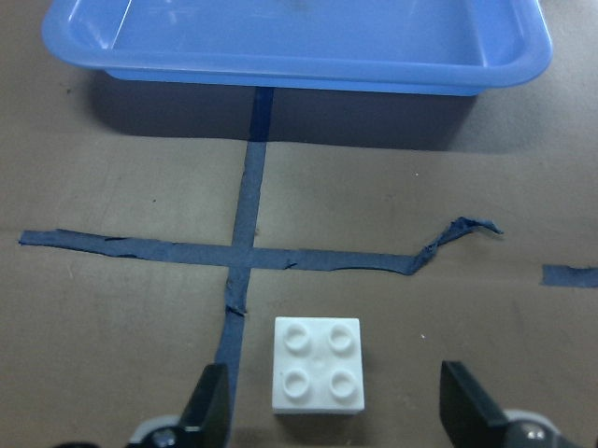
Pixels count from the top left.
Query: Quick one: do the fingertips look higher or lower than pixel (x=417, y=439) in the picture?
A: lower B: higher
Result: B
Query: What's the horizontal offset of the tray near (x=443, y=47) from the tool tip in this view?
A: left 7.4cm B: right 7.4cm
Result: B
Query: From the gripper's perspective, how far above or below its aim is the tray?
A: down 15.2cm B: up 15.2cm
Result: B
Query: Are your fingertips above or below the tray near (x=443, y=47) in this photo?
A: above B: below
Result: B
